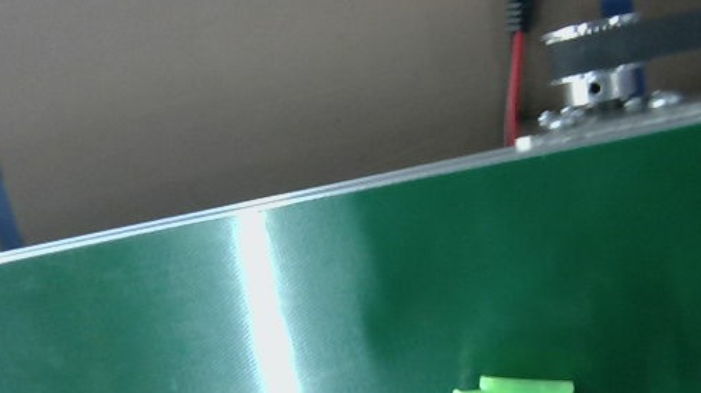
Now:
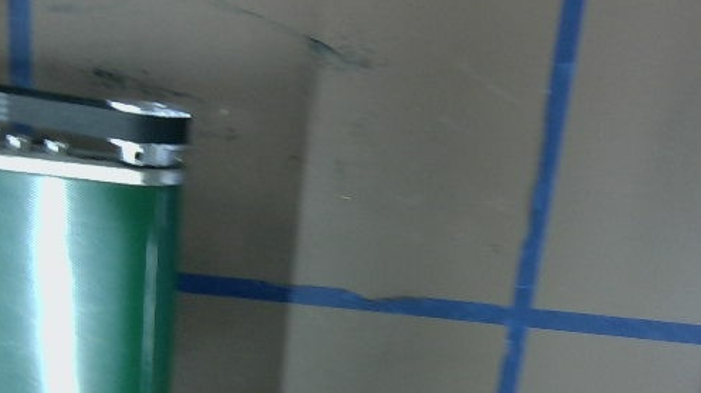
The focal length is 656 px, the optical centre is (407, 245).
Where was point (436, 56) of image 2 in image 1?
out of view
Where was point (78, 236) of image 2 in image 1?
out of view
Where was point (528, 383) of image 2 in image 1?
out of view
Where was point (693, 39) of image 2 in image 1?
out of view
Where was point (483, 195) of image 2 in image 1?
out of view
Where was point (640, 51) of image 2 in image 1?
out of view
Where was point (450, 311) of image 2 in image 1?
out of view
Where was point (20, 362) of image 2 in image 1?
out of view
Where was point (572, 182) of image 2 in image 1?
out of view
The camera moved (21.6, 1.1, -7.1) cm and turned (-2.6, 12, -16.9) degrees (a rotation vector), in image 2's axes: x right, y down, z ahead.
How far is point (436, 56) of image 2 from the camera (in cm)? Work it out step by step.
Same point in image 1: out of view, so can't triangulate
Depth by eye ≈ 28.9 cm
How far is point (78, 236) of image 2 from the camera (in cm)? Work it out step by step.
Same point in image 1: out of view, so can't triangulate
Depth by eye ≈ 23.9 cm
